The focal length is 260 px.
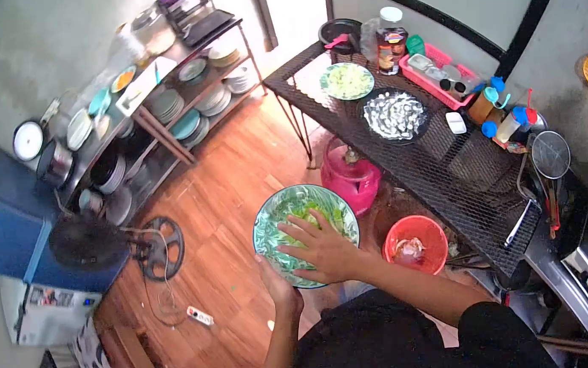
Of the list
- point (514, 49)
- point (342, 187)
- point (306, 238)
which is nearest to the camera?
point (306, 238)

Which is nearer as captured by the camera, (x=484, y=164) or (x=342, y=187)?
(x=484, y=164)

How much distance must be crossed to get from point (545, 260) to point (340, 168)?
3.178 ft

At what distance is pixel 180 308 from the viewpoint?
4.933 ft

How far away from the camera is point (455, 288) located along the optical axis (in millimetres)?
348

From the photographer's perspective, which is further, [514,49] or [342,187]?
[342,187]

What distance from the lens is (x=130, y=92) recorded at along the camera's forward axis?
131.8 centimetres

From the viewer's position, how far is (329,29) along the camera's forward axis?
1.09 m

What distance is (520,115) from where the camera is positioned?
62.9cm

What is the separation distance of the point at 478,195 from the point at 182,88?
186.2 centimetres

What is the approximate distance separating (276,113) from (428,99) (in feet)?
4.09

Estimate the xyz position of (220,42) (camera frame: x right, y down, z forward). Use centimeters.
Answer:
(-54.4, -101.2, 163.6)

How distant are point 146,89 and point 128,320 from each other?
64.07 inches

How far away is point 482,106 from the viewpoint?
0.80 m

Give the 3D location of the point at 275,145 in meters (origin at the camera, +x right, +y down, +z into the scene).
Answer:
(-0.128, -0.265, 1.796)

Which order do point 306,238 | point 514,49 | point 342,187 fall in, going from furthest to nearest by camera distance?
point 342,187 → point 514,49 → point 306,238

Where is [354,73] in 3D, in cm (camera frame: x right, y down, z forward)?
(23.4, -45.0, 97.1)

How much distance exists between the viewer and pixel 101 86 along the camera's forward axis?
1311mm

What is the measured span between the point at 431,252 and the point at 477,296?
1.00 metres

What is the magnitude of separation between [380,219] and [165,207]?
1547mm

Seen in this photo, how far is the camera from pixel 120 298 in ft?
5.28

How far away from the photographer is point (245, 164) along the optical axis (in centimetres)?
185.9

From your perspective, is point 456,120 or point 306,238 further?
point 456,120
